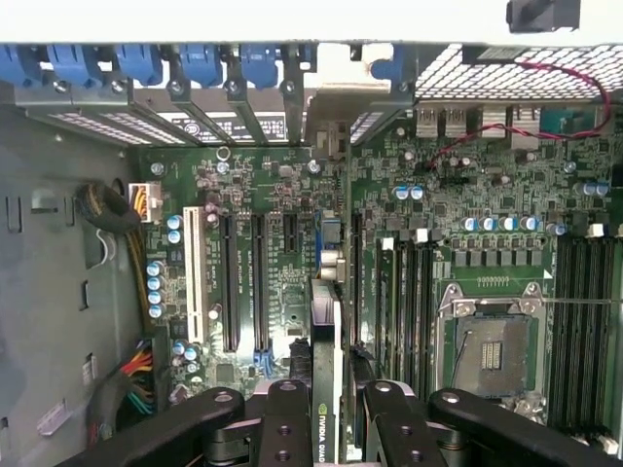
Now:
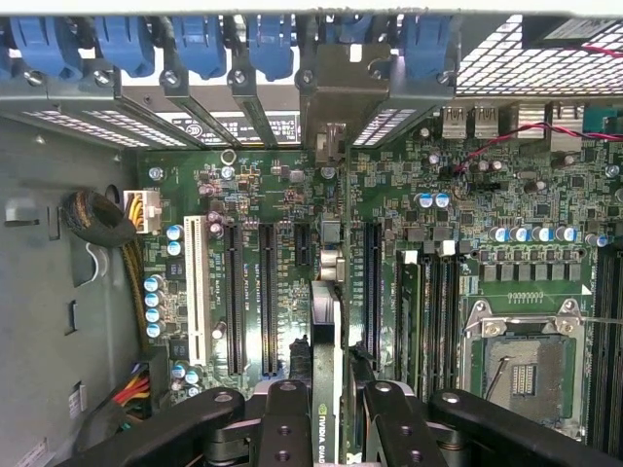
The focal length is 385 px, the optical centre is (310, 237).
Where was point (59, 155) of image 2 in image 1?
[74, 151]
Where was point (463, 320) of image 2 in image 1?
[437, 302]
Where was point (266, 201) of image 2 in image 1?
[258, 194]
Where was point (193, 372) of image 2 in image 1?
[191, 349]
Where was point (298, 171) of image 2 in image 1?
[287, 166]
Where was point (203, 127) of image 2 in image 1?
[200, 127]
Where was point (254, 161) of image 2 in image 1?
[247, 157]
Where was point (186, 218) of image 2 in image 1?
[185, 209]
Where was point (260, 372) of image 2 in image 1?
[253, 349]
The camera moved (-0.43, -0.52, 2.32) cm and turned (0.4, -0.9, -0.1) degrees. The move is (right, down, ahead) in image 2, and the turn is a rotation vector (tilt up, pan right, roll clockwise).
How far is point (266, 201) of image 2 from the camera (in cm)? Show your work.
Same point in image 1: (258, 194)
Lens distortion: small
With the camera's turn undone = (258, 194) rotated by (-0.4, 0.9, 0.1) degrees = (264, 197)
Parallax in y = 197 - 201 = -4 px, too small to triangulate
Estimated depth ≈ 22.5 cm
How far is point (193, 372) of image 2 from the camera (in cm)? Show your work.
Same point in image 1: (191, 349)
Lens distortion: small
With the camera's turn undone = (191, 349) rotated by (-0.4, 0.9, 0.1) degrees = (197, 351)
Parallax in y = 351 - 372 = -21 px
Pixels from centre = 351 - 237 = 114 px
Depth = (focal length · move down - pixels from centre · move ahead) / parallax = (385 · (-0.52) - 114 · 2.32) / (-21) = (-200.2 - 264.48) / (-21) = -464.68 / (-21) = 22.1 cm
